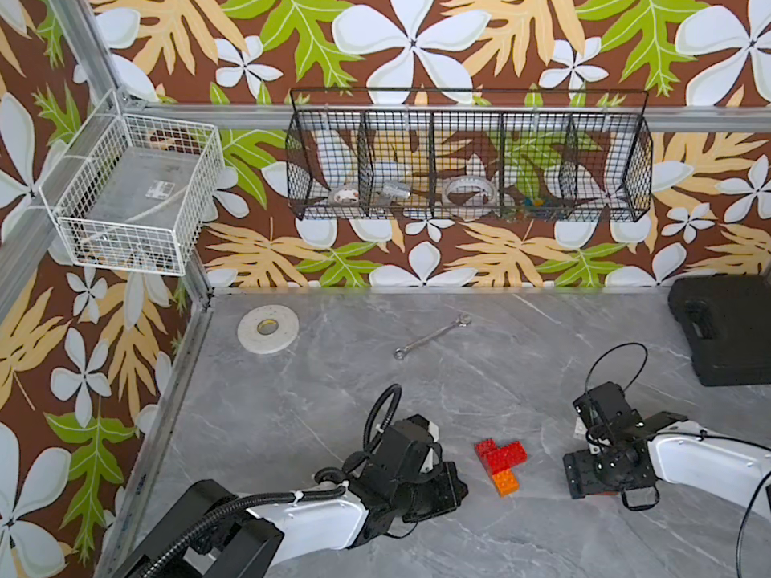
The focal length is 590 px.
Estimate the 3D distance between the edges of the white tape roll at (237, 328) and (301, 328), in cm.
12.7
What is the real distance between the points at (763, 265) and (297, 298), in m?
0.974
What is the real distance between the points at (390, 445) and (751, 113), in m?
0.788
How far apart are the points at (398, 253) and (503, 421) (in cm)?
41.2
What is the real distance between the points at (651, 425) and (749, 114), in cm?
59.0
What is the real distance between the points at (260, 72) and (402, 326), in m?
0.511
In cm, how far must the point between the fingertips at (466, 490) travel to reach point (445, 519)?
5.9
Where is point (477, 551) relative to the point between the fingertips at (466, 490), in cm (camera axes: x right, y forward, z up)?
1.7, -2.1, -8.8
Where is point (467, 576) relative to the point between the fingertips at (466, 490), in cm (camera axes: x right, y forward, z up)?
0.1, -4.5, -11.7
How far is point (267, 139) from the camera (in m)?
0.989
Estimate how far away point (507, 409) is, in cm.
105.0
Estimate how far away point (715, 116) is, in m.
0.963
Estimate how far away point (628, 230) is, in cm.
115.5
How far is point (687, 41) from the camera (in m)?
0.870
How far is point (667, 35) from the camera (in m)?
0.866
